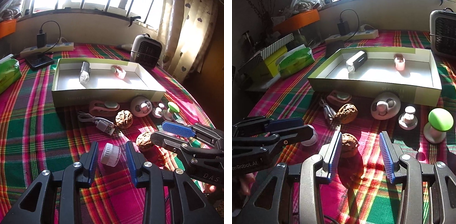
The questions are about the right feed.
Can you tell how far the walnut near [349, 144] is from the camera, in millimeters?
Roughly 126 millimeters from the viewpoint.

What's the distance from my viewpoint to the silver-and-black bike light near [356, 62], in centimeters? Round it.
27 centimeters.

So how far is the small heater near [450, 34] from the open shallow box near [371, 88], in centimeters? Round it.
Around 26 centimeters.

